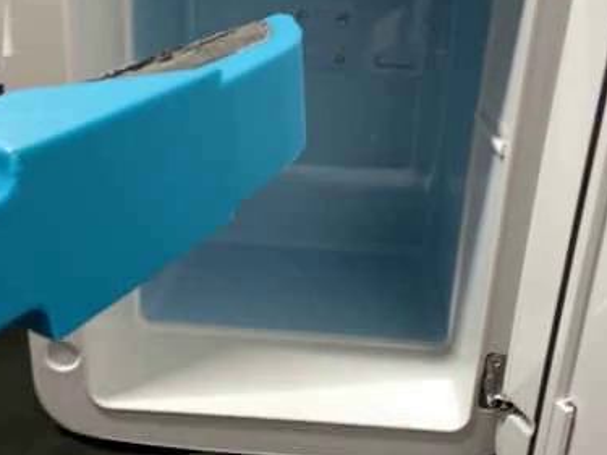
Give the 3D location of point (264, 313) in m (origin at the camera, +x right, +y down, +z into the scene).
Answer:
(-0.026, 0.058, 0.490)

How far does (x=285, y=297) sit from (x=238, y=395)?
0.337 feet

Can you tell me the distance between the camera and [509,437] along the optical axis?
0.38m

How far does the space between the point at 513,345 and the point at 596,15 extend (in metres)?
0.17

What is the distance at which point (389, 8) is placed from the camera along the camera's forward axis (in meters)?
0.51

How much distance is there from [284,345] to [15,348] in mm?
184

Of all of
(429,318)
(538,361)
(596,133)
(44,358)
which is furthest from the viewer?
(429,318)

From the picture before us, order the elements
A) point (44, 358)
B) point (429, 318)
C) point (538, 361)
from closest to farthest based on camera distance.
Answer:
1. point (538, 361)
2. point (44, 358)
3. point (429, 318)

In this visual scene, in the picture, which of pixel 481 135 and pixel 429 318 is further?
pixel 429 318

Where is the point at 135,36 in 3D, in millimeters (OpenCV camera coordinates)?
(-97, -110, 404)

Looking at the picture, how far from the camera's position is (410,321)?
0.49 meters

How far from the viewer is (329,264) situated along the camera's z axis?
1.792ft

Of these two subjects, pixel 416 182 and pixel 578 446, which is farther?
pixel 416 182

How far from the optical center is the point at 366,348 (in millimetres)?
465

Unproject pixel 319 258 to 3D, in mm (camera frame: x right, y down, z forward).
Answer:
(13, 24, 554)

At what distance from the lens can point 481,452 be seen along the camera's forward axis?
40.4 centimetres

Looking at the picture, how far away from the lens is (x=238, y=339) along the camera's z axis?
0.47 metres

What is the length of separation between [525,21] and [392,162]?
0.784 feet

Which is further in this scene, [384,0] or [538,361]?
[384,0]

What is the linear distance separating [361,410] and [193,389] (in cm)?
9.8

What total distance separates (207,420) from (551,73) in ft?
0.85

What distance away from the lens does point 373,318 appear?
1.607 ft

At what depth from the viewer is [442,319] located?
1.571 feet
